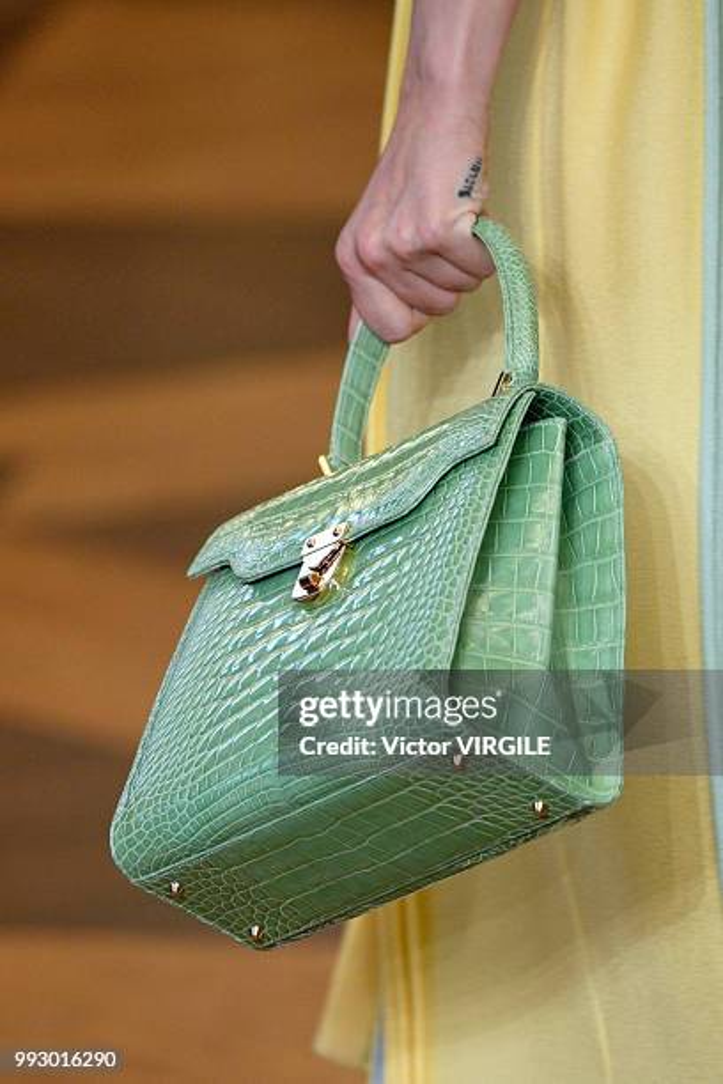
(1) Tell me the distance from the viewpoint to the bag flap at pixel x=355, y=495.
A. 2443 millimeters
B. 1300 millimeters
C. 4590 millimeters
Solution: B
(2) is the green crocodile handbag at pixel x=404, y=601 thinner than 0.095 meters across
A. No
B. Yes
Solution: A
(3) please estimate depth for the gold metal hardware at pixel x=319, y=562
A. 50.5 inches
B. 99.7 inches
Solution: A
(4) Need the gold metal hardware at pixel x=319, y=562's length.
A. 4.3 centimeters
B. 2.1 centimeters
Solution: A
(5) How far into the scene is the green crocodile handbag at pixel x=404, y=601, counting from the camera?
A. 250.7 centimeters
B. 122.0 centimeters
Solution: B
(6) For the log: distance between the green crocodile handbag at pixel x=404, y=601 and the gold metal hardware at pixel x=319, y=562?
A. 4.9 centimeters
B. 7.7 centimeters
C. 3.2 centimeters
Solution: B
